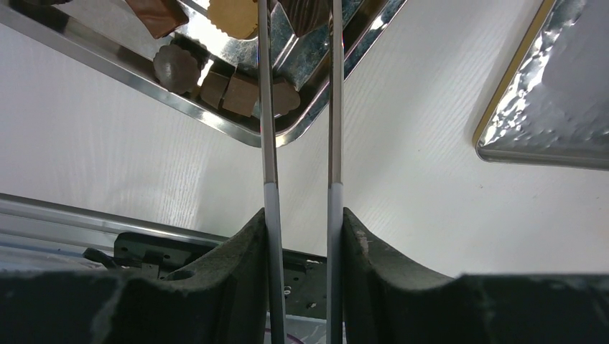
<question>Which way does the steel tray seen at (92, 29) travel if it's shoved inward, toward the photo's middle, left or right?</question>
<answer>right</answer>
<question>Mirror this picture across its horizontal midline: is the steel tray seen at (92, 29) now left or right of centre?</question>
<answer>left</answer>
